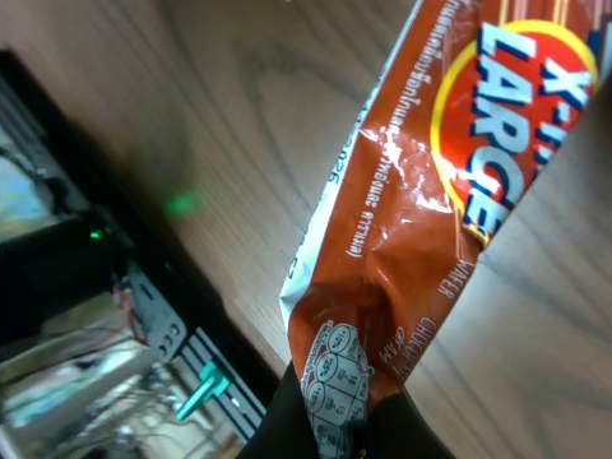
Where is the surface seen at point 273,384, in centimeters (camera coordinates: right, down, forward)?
(-2.3, 11.3, 30.4)

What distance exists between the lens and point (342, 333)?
0.071 metres

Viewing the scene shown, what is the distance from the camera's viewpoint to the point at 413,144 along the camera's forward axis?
0.242 ft

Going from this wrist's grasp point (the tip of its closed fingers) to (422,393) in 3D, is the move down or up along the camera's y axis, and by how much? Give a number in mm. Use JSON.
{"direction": "down", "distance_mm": 55}

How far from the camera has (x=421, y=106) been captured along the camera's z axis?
7.2cm

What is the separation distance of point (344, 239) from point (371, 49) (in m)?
0.122

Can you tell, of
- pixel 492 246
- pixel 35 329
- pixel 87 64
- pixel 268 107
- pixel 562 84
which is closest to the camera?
pixel 562 84

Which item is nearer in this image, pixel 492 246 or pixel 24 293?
pixel 492 246

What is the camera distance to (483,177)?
0.223ft

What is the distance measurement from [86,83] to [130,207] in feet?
0.318

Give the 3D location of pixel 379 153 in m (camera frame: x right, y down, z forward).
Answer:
(0.014, -0.014, 0.077)

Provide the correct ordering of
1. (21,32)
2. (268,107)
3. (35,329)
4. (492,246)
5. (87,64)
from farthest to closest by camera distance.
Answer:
(21,32) > (87,64) > (35,329) > (268,107) > (492,246)

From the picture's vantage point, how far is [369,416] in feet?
0.204

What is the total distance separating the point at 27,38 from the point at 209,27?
0.221 m

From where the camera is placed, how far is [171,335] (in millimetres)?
323

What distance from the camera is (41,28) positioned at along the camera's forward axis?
329mm

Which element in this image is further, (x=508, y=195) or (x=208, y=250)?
(x=208, y=250)

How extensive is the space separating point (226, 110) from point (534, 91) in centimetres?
19.8

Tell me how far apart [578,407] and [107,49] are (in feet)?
1.114

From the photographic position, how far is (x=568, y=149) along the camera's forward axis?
14.0 centimetres

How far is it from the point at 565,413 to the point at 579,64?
0.569 feet

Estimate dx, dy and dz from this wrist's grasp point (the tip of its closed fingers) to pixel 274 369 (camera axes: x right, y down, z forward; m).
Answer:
(-0.027, 0.066, 0.204)

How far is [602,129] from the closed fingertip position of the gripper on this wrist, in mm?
121

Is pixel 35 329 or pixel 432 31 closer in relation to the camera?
pixel 432 31

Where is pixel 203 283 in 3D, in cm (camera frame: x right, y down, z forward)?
(-7.6, 4.1, 31.5)

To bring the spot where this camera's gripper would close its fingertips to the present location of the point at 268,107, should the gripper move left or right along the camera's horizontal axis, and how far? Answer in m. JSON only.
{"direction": "left", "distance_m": 0.025}

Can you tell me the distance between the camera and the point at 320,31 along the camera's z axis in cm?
18.3
